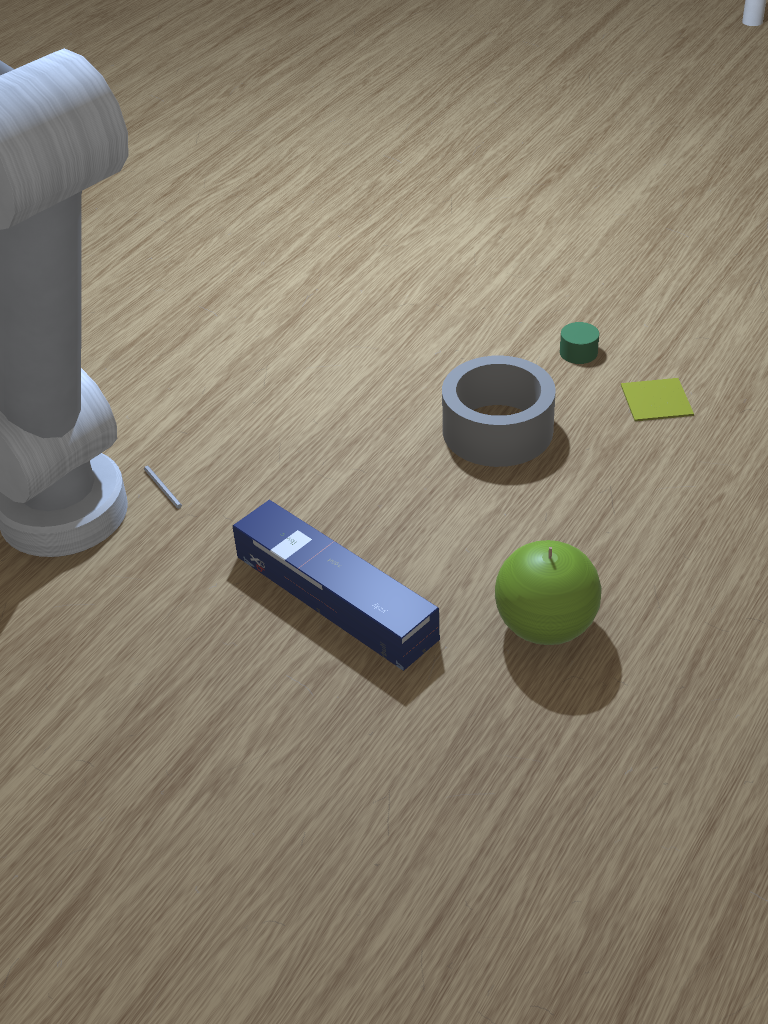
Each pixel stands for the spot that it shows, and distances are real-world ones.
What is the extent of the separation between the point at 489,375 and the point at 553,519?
0.553 ft

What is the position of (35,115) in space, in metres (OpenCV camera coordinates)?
(-0.213, -0.242, 0.803)

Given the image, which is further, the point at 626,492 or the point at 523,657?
the point at 626,492

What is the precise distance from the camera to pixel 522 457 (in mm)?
1170

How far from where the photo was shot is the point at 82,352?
4.360 ft

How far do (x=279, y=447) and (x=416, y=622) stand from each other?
28.6cm

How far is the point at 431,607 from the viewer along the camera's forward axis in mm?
999

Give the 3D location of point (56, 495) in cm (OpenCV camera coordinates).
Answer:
(-27.2, -1.4, 109.3)

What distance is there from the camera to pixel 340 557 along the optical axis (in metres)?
1.043

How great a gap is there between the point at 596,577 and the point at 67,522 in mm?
436

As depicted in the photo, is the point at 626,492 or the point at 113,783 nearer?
the point at 113,783

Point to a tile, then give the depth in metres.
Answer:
(656, 399), 1.229 metres

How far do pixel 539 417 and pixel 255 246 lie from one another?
470 mm

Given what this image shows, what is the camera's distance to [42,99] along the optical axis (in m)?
0.808

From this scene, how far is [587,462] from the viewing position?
117.2 centimetres

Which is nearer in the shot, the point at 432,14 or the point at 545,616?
the point at 545,616

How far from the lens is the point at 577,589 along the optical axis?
971 millimetres

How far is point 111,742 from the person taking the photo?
96.6 centimetres
